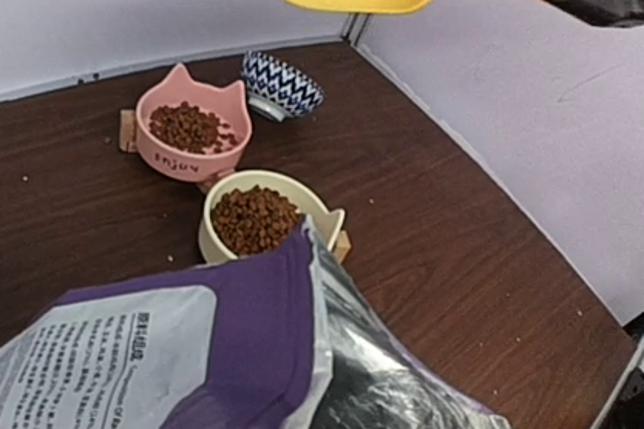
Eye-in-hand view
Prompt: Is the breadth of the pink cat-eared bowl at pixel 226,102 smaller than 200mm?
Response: Yep

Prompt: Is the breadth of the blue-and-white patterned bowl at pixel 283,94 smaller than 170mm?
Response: Yep

